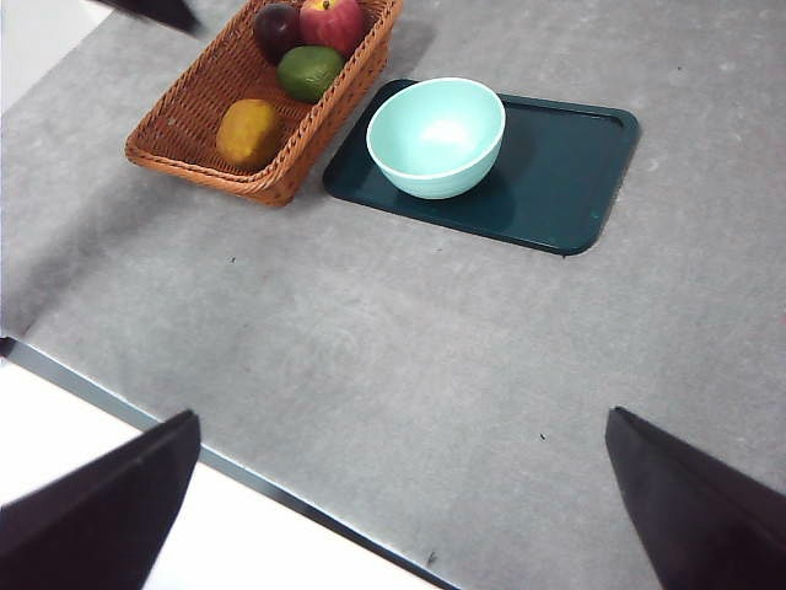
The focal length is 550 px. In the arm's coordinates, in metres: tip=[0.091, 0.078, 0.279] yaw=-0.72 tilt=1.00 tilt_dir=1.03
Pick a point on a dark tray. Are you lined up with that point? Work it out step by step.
Dark tray: pixel (565, 183)
Spot straight below the gripper: (518, 586)
Offset right in the picture ≈ 0.076 m
Offset up in the picture ≈ 0.308 m
Picture right, in the arm's axes = (cos(yaw), sin(yaw)) = (cos(-0.72), sin(-0.72)) = (0.752, -0.659)
Picture up, in the arm's axes = (-sin(yaw), cos(yaw)) = (0.659, 0.752)
Move = offset right × picture right + offset up × picture up = 0.076 × (0.752, -0.659) + 0.308 × (0.659, 0.752) = (0.260, 0.182) m
Goal = tip + move = (0.091, 0.078) + (0.260, 0.182) = (0.351, 0.260) m
Distance to move = √(0.260² + 0.182²) = 0.317 m
Lined up (within 0.02 m)? 0.317 ≥ 0.02, so no
